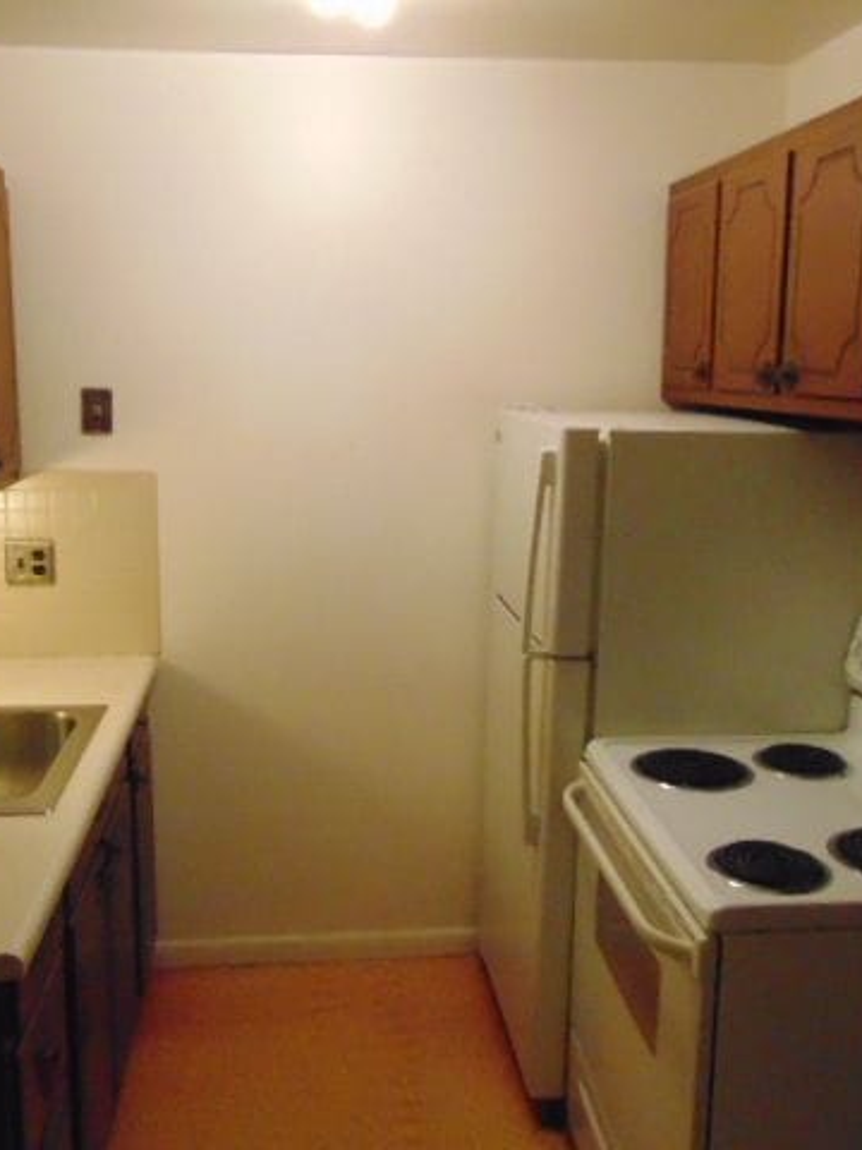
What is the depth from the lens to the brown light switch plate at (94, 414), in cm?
290.8
